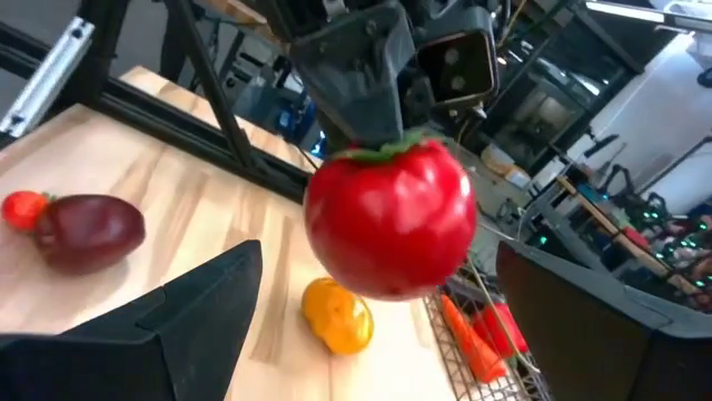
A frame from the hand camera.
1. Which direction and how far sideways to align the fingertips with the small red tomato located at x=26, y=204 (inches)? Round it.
11in to the left, approximately.
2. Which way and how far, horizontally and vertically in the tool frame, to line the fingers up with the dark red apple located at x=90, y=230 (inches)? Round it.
The gripper should go 9in to the left and 3in down.
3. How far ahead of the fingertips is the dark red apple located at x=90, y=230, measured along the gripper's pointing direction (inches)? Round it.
About 6in, forward only.
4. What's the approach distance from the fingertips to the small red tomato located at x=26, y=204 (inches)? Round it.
7in from the fingertips.
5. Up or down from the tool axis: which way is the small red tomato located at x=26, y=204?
Move the gripper down.
